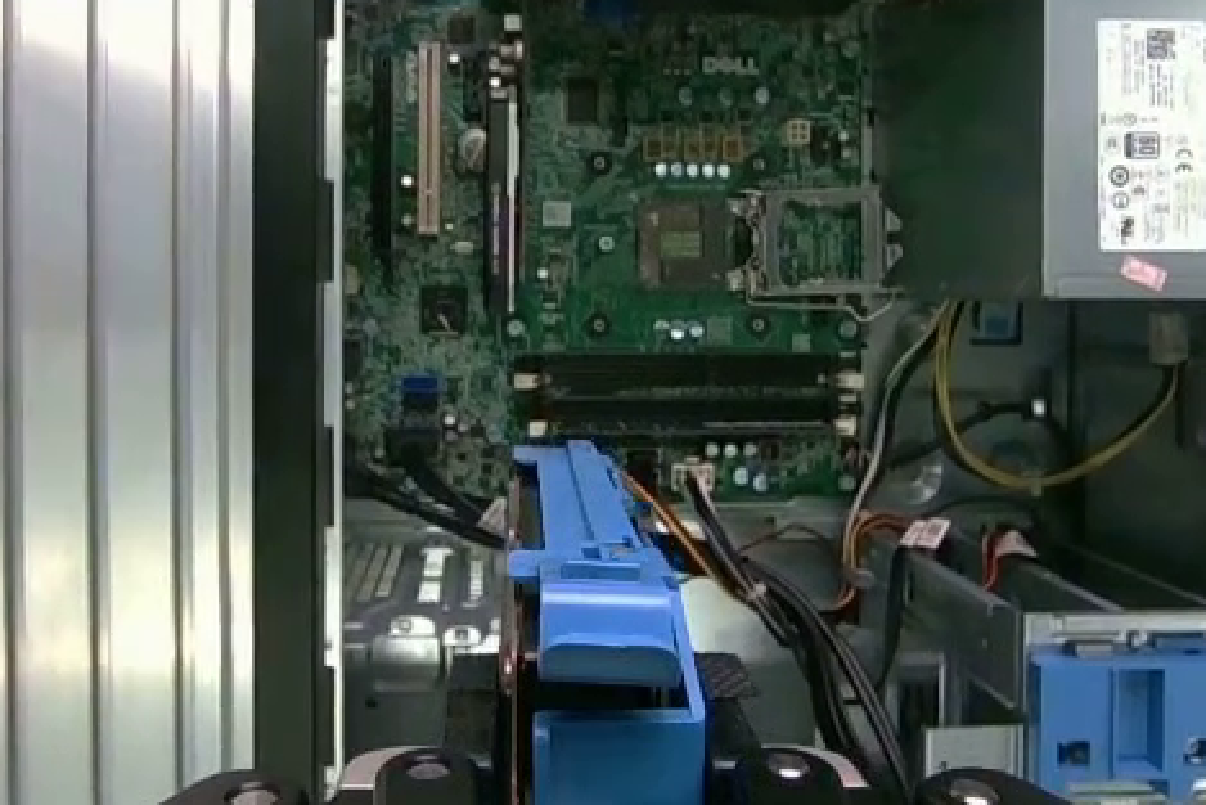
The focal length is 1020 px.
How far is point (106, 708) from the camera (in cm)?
49.1
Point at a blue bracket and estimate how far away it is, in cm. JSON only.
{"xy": [1166, 718], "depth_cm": 33.2}
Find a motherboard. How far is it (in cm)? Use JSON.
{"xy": [613, 225], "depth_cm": 48.1}
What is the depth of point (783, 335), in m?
0.484
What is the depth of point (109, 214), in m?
0.488
